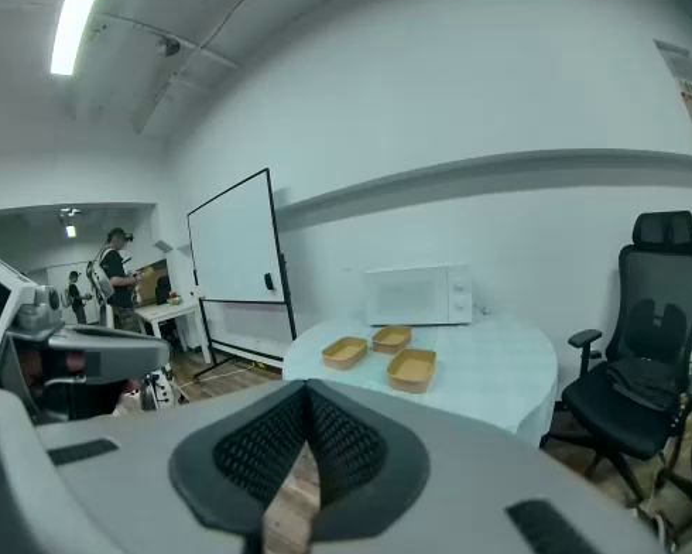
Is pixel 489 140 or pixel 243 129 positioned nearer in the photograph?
pixel 489 140

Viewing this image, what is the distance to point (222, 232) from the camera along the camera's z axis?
153.9cm

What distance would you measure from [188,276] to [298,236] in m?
1.923

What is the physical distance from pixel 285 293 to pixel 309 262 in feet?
1.149

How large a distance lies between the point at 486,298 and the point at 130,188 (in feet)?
12.046

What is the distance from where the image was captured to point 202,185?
1.838 m

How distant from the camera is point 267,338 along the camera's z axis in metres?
1.904

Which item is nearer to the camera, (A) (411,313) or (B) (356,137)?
(A) (411,313)

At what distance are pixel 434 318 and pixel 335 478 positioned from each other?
2.944 ft

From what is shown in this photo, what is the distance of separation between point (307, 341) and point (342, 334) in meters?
0.164

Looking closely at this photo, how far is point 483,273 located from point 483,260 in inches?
2.70

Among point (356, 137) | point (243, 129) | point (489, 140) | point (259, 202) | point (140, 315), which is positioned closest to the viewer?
point (489, 140)

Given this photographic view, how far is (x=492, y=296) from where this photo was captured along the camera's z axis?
1091 millimetres

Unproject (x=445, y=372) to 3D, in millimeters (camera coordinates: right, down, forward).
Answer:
(292, 270, 571)

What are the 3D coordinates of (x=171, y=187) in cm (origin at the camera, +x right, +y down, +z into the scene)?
(-230.3, -124.2, 217.7)

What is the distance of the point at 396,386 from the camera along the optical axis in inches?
20.58

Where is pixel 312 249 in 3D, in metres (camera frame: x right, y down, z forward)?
(-0.243, -0.205, 1.554)

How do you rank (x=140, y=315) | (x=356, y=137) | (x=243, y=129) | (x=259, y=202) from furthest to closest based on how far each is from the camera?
(x=140, y=315), (x=243, y=129), (x=259, y=202), (x=356, y=137)

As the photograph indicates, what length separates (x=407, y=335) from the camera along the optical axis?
759mm

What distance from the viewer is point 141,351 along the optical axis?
0.118m

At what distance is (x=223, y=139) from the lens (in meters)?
1.600

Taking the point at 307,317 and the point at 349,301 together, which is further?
the point at 307,317

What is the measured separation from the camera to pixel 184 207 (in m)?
2.066
